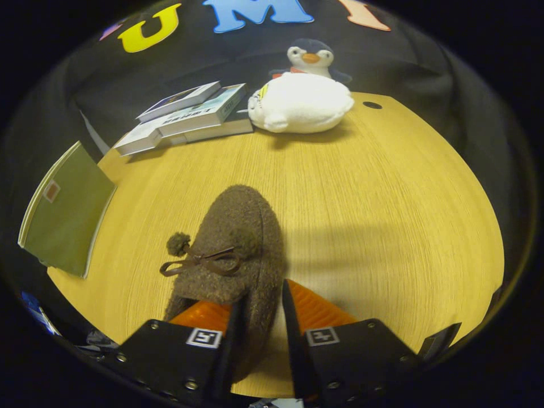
camera-to-wooden table at (378, 216) distance: 197mm
the white plush toy at (300, 103) observed depth: 248mm
the point at (217, 304) to the wooden table at (378, 216) dist: 199mm
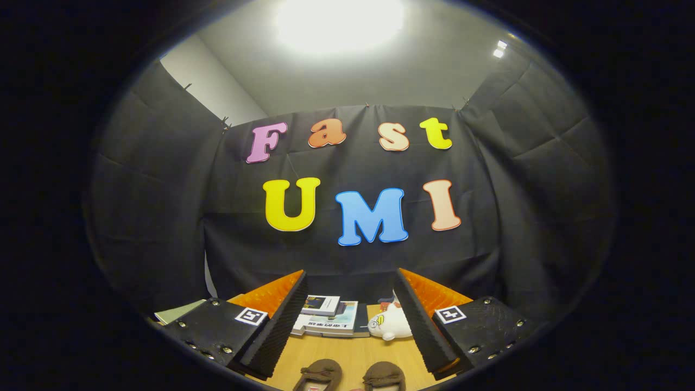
camera-to-white plush toy at (390, 324) distance: 391mm
the point at (391, 315) observed depth: 422mm
the point at (365, 108) to the white plush toy at (390, 324) dist: 1357mm
